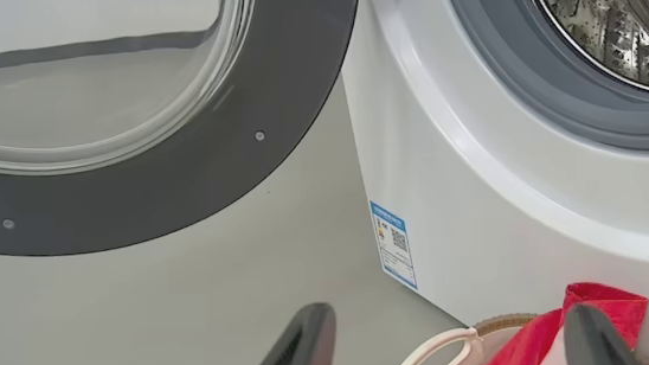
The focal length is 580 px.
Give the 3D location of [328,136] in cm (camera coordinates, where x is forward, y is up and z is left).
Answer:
(117.3, 8.9, -1.1)

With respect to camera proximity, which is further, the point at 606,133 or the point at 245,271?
the point at 245,271

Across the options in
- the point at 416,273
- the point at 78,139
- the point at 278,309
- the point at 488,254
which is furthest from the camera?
the point at 278,309

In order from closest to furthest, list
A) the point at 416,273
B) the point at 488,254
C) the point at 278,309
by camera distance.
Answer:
the point at 488,254 < the point at 416,273 < the point at 278,309

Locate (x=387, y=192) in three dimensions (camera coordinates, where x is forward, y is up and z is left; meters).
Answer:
(0.652, -0.011, -0.071)

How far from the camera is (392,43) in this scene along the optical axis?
532mm

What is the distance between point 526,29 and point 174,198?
326mm

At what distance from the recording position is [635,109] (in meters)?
0.369

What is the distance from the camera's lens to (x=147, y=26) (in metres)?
0.446

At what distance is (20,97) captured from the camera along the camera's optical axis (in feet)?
1.432

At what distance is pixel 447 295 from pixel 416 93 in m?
0.244

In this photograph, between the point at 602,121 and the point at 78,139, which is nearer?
the point at 602,121

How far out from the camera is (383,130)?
0.602 m

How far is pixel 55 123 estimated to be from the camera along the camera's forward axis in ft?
1.470

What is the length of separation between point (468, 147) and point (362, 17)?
15.6cm

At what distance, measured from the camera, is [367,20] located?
548 millimetres

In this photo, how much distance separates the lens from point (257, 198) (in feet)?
3.351

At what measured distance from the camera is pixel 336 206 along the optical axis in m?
0.951

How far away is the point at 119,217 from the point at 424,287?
13.47 inches

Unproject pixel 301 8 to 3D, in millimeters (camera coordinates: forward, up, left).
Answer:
(482, 137, 16)

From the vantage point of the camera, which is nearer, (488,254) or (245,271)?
(488,254)

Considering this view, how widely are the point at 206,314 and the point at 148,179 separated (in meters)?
0.339

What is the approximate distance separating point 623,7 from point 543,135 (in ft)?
1.029
